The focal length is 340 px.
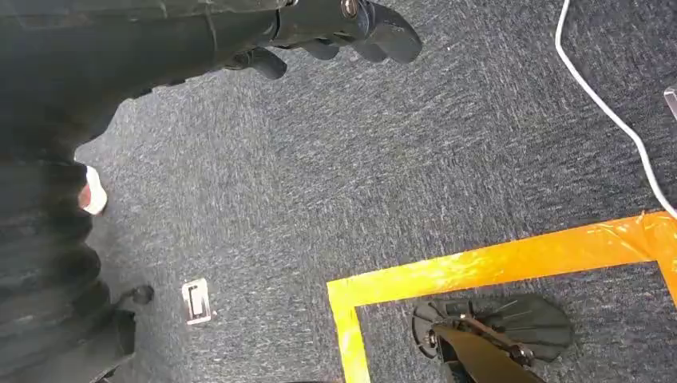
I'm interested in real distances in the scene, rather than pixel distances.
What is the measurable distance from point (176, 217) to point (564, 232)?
3.476 feet

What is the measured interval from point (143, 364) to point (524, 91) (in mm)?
1404

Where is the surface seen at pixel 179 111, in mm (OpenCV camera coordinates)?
(-539, -269, 1112)

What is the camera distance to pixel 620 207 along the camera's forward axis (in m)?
0.465

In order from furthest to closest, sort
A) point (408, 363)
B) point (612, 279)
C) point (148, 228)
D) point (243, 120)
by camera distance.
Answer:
1. point (148, 228)
2. point (243, 120)
3. point (408, 363)
4. point (612, 279)

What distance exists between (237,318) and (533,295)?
0.729m

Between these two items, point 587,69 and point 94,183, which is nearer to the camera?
point 587,69

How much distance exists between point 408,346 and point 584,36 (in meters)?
0.591

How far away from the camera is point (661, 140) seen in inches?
17.71

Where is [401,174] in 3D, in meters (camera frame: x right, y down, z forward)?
(0.109, -0.036, 0.656)

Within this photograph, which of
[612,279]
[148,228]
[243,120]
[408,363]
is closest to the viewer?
[612,279]

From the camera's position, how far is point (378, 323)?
0.677m

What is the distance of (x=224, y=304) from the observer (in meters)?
0.951

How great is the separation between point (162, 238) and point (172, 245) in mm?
70

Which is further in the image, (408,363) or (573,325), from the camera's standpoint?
(408,363)

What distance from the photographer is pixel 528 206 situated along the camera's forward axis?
0.530 m

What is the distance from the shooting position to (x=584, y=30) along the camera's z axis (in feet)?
1.660

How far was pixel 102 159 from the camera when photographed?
1434 mm

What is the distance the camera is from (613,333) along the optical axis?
18.15 inches

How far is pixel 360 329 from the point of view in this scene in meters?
0.699

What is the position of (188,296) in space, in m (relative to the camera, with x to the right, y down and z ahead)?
(-0.478, 0.318, 1.047)

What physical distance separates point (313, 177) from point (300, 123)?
0.138 meters
